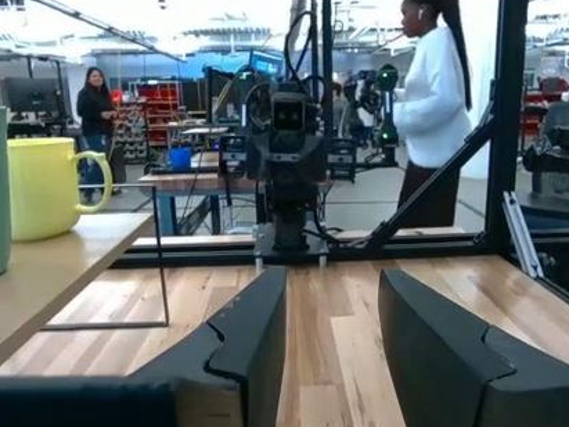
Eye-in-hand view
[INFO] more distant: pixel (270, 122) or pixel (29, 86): pixel (29, 86)
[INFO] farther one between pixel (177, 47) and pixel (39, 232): pixel (177, 47)
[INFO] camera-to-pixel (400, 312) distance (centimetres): 8.7
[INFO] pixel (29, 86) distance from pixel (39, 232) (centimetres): 561.3
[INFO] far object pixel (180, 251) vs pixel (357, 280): pixel (180, 251)
